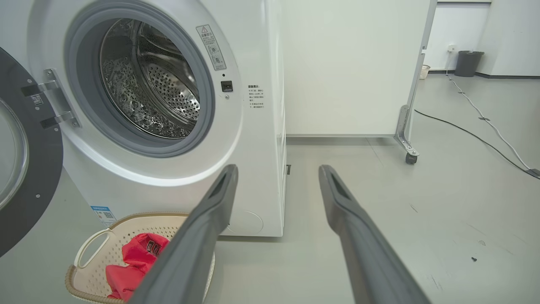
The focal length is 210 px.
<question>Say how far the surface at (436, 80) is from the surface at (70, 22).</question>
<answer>116.2in.</answer>
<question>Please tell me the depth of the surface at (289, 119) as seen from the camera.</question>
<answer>41.2in.</answer>
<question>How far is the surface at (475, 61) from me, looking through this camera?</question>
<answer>90.6in.</answer>
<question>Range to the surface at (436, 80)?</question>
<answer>88.0in.</answer>
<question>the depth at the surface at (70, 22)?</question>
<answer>14.1in.</answer>
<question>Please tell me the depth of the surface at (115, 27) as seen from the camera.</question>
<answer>17.2in.</answer>
